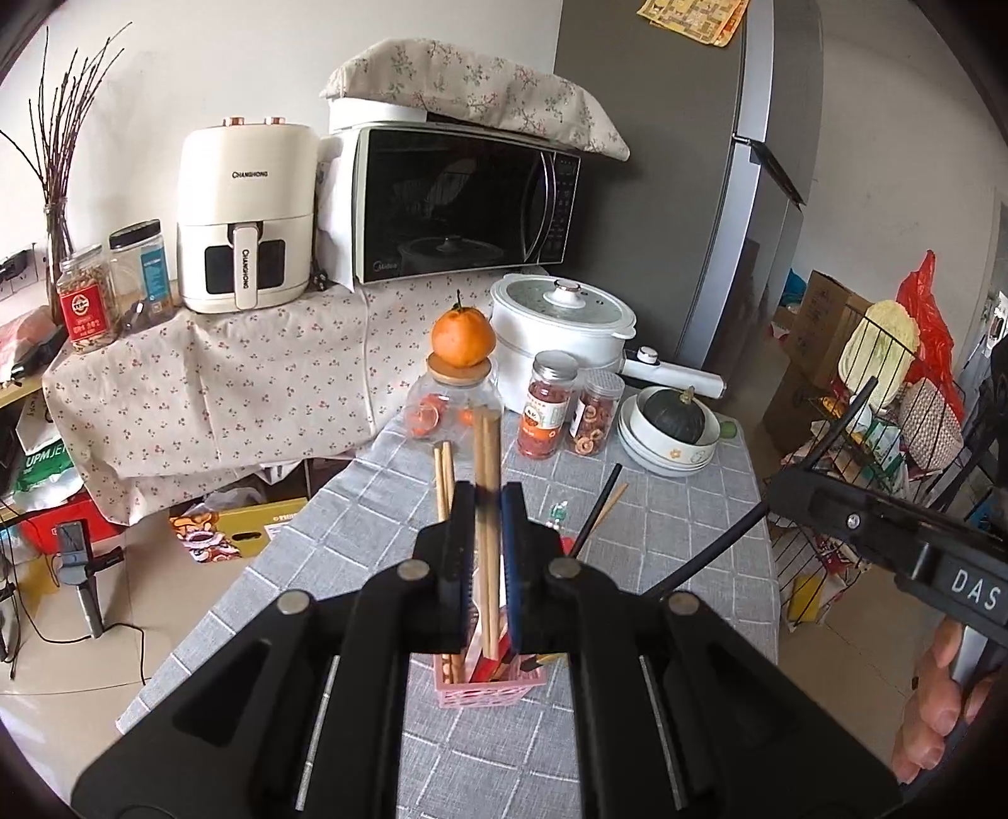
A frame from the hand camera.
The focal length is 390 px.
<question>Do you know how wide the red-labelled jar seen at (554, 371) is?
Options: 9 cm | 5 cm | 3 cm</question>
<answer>5 cm</answer>
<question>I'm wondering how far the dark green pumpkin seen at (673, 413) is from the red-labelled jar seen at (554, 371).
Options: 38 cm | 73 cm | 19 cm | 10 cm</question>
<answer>19 cm</answer>
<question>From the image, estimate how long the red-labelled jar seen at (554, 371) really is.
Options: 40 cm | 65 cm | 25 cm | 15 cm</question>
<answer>15 cm</answer>
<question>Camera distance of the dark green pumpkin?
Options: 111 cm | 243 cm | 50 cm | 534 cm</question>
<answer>50 cm</answer>
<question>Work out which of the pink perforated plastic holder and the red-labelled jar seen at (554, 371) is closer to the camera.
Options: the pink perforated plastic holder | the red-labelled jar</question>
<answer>the pink perforated plastic holder</answer>
